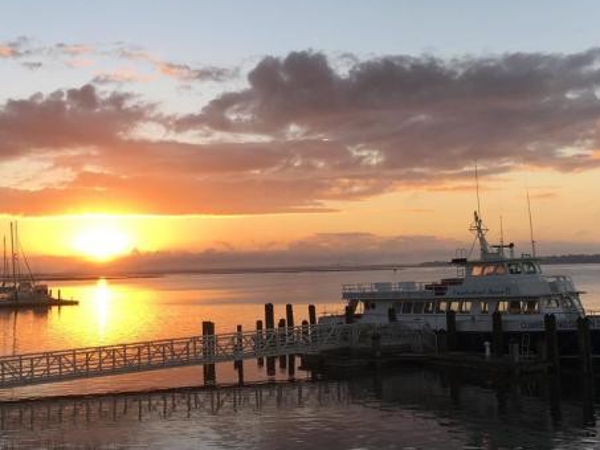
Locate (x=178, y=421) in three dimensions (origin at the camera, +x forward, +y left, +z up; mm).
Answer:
(34820, 5457, -8777)

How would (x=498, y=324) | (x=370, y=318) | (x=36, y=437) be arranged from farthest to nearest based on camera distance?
(x=370, y=318)
(x=498, y=324)
(x=36, y=437)

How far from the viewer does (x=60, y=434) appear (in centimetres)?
3075

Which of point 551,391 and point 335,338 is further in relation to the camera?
point 335,338

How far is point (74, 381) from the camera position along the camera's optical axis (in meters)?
47.6

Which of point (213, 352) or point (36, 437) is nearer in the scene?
point (36, 437)

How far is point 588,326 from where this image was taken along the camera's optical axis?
160 feet

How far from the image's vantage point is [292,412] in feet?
123

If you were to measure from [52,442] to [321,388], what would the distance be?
19.2m

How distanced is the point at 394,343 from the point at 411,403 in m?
14.1

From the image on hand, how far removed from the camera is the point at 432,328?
5605 cm

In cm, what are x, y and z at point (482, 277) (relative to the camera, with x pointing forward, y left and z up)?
(5557, -1245, -357)

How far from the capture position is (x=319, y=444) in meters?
30.0

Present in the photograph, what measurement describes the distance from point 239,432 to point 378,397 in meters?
11.4

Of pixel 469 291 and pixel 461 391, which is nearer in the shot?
pixel 461 391

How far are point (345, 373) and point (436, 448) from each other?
68.0ft

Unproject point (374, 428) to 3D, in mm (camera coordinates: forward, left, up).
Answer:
(33362, -3030, -8460)

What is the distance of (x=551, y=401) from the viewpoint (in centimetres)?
4049

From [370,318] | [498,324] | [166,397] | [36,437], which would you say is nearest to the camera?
[36,437]

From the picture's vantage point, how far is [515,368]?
46.1 meters

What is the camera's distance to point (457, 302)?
5676cm

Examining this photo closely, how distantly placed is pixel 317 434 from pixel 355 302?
1211 inches

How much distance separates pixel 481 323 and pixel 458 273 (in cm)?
853
